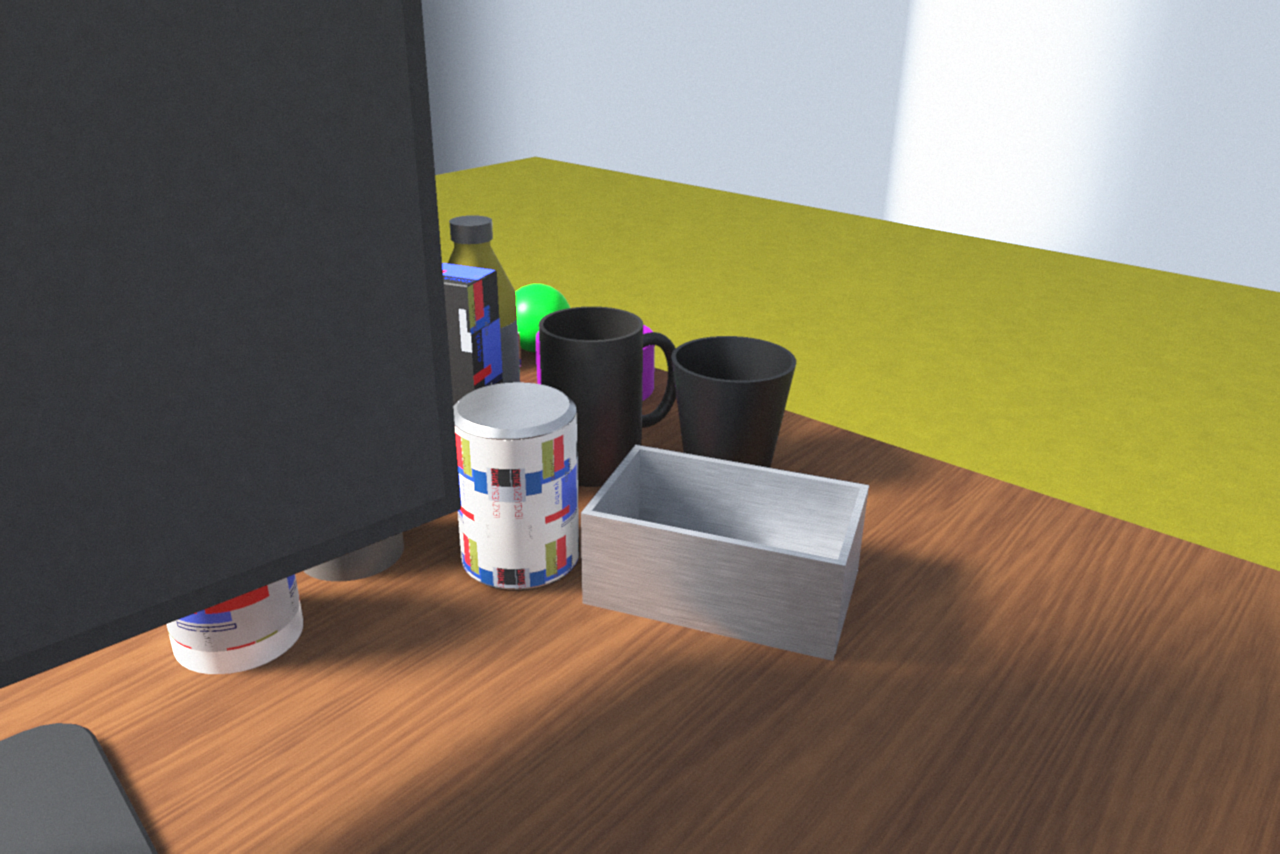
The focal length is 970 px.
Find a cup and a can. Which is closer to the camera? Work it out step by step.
Cup: at (732, 405), depth ~ 66.0 cm
Can: at (517, 485), depth ~ 55.4 cm
Compare the depths: 55.4 < 66.0
Answer: can
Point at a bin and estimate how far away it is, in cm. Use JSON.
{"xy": [720, 567], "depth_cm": 53.5}
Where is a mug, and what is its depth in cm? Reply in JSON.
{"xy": [602, 381], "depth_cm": 67.2}
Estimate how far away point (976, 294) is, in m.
4.128
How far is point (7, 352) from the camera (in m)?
0.330
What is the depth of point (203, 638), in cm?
50.9
